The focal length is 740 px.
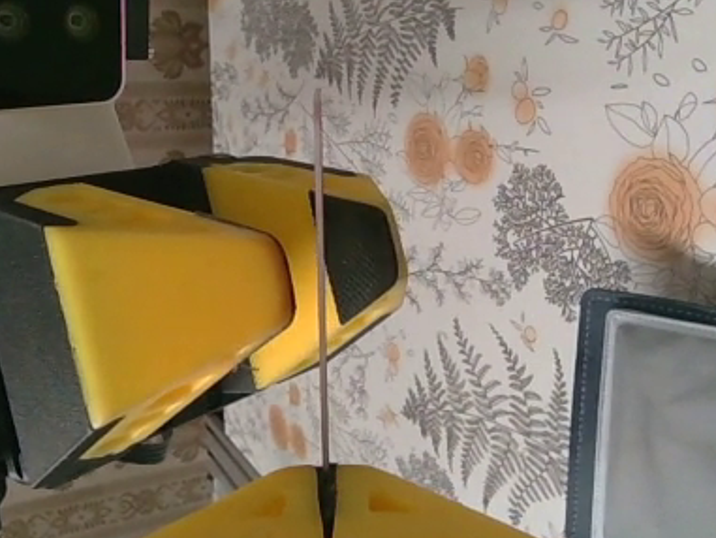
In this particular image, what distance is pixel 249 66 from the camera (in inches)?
23.81

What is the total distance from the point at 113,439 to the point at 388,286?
0.06 meters

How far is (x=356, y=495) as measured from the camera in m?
0.08

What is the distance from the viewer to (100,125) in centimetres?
18.8

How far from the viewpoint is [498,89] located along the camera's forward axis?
34.4cm

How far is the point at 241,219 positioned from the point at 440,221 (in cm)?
23.6

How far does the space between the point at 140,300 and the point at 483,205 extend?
0.27 meters

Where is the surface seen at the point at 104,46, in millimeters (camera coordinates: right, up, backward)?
(-65, 57, -182)

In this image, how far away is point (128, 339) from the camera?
0.12 m

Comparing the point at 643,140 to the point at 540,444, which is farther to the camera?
the point at 540,444

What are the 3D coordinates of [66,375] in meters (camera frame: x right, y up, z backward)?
(-0.051, -0.018, -0.127)

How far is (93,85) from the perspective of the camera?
0.599ft

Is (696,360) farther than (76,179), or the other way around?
(696,360)

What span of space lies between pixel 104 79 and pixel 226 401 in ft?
0.30

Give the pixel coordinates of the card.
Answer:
[322, 281]

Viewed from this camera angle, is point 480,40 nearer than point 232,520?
No

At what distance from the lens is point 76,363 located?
0.12 meters

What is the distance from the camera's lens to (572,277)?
0.32 meters
